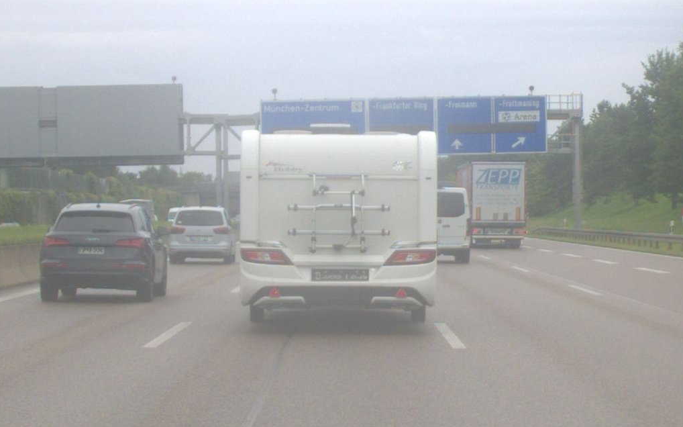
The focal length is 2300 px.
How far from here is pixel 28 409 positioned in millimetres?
17755

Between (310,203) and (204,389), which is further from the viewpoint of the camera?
(310,203)

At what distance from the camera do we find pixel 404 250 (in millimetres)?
27219

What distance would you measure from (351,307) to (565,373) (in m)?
5.81

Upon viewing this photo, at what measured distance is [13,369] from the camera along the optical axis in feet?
73.0

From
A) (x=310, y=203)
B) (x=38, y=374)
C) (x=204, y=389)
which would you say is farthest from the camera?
(x=310, y=203)

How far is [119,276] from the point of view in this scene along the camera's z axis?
36.3m

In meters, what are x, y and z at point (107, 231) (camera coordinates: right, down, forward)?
(-3.69, 0.28, 36.36)

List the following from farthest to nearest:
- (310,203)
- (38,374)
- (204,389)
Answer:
(310,203) > (38,374) > (204,389)

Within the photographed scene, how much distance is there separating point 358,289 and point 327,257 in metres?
0.52

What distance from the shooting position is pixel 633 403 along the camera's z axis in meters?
18.5

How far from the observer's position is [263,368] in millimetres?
22551

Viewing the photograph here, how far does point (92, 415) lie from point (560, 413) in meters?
3.57

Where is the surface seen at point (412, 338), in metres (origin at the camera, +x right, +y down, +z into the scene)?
(0.87, 1.51, 28.00)

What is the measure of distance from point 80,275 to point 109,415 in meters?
19.3

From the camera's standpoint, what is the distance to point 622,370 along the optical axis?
2246 cm

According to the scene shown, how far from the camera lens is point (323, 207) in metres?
27.1

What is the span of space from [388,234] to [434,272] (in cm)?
73

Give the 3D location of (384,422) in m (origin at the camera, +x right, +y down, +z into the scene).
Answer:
(0.31, 1.52, 16.85)

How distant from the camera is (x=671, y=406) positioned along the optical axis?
18445 mm

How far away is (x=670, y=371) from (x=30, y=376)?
615 cm

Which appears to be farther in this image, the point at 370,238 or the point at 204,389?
the point at 370,238
